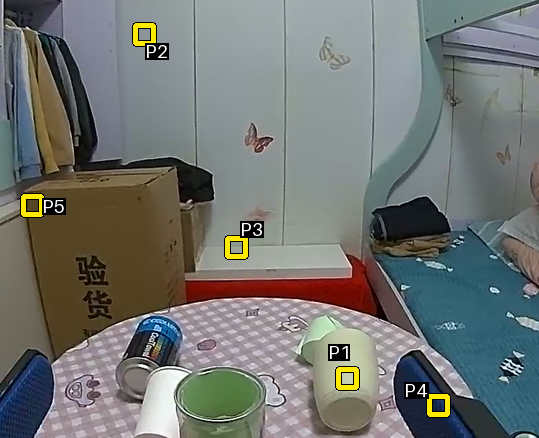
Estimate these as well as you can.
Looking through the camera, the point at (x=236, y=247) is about 6.4 ft away.
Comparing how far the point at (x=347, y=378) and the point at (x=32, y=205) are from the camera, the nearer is the point at (x=347, y=378).
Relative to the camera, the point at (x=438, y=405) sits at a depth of 0.3 ft.
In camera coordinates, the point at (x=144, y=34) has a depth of 5.7 ft.
